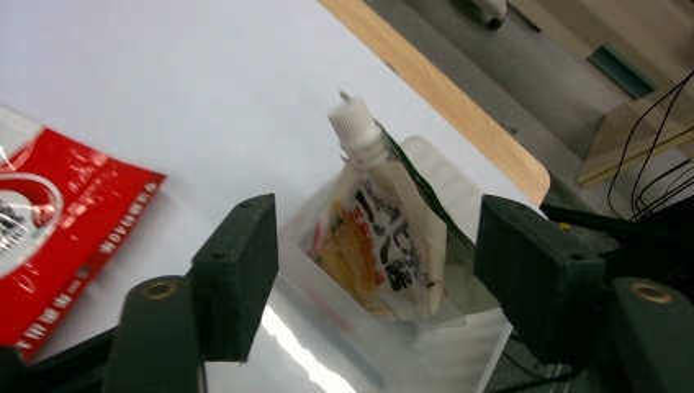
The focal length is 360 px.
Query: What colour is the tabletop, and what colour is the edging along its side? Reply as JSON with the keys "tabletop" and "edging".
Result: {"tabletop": "white", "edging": "light wood brown"}
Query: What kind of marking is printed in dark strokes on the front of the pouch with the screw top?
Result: Large Japanese-style characters
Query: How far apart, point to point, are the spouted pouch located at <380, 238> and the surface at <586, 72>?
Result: Around 214.5 cm
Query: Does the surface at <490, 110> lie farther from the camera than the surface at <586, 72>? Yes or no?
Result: No
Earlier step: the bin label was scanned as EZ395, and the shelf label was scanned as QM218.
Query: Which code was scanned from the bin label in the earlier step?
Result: The bin label was scanned as EZ395.
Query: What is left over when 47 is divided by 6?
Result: A remainder of 5
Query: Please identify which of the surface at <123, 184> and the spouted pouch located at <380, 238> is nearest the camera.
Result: The spouted pouch located at <380, 238>
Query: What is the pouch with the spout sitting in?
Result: A translucent plastic container
